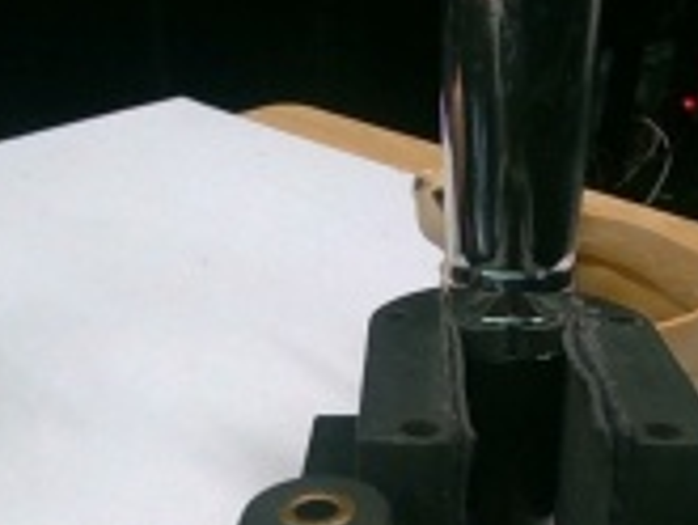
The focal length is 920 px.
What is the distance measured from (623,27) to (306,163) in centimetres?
144.3

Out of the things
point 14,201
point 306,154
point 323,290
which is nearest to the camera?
point 323,290

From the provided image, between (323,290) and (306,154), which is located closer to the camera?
(323,290)

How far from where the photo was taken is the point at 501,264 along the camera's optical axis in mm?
84

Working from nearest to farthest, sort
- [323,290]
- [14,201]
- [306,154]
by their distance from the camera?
[323,290], [14,201], [306,154]

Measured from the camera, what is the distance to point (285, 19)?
1611 millimetres

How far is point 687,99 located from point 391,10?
2.551 ft

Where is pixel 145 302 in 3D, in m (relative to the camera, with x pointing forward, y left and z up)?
(0.393, 0.083, -0.018)

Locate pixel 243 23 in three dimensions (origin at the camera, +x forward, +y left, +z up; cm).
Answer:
(158.1, 16.8, 39.0)

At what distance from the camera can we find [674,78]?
1.96 m

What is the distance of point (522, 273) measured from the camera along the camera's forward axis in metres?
0.08

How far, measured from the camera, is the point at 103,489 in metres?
0.28

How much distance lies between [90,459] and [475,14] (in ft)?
0.79

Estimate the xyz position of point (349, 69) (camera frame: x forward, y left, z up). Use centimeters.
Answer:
(161.9, -0.6, 32.6)

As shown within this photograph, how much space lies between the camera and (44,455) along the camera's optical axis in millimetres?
299

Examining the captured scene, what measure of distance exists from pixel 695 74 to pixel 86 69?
4.128 feet

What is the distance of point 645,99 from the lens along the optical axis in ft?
6.31

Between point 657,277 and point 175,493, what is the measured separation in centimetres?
15.9

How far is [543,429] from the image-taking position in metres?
0.08

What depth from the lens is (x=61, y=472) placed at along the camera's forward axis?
0.957ft

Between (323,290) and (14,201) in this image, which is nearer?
(323,290)
